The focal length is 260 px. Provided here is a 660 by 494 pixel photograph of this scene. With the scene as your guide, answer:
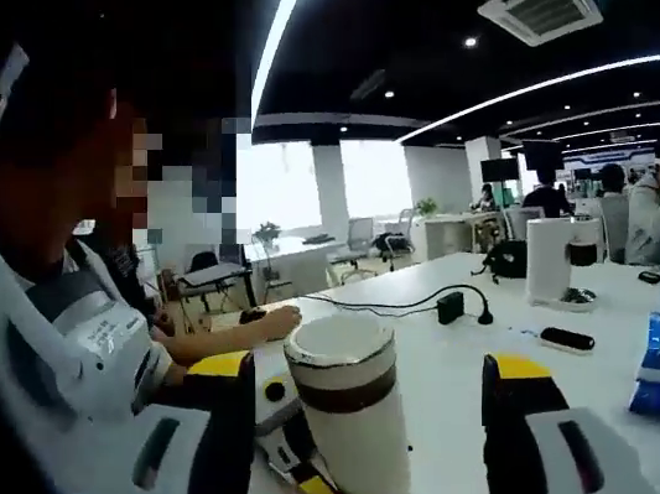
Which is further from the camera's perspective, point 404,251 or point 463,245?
point 463,245

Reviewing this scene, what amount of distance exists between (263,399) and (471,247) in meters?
4.156

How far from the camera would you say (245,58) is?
92.73 inches

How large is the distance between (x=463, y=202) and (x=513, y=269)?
599.4 centimetres

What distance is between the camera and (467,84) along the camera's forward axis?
3231mm

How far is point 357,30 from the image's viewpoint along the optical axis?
2133 mm

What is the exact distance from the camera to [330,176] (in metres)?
5.379

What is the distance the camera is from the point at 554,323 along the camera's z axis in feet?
1.256

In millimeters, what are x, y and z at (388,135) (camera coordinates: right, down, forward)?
(1323, -2646, 5678)

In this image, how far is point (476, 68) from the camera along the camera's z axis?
2704mm

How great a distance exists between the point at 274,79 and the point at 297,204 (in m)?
2.519

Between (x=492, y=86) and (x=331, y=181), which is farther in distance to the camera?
(x=331, y=181)

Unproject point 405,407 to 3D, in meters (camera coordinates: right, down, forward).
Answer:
(0.101, 0.235, 0.315)

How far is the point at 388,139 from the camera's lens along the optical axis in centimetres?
579.5

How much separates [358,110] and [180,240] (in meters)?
3.901

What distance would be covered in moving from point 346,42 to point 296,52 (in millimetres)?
606

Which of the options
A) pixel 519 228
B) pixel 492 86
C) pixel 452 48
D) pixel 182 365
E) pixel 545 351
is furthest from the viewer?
pixel 492 86

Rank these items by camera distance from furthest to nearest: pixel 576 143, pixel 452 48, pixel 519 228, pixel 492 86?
pixel 576 143 > pixel 492 86 > pixel 452 48 > pixel 519 228

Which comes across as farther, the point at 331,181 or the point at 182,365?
the point at 331,181

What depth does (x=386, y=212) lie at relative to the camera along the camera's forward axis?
5.742 metres

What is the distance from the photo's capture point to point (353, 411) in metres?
0.115

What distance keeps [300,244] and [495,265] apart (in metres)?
2.395

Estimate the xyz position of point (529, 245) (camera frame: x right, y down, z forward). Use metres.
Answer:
(0.493, -0.001, 0.514)
